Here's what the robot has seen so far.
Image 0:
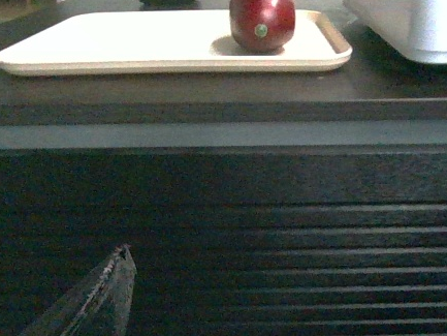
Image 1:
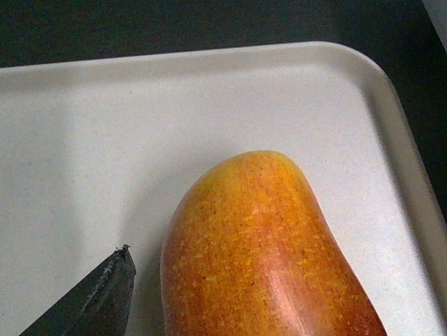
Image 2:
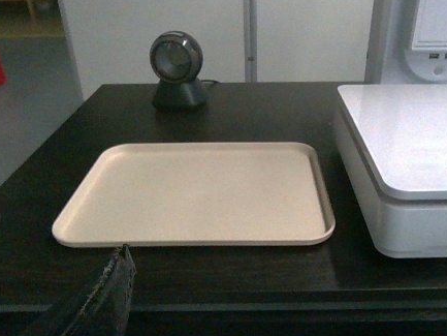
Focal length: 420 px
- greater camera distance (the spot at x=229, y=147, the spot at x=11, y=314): spot at x=229, y=147
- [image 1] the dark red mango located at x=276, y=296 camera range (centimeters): 10
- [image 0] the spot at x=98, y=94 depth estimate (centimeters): 32
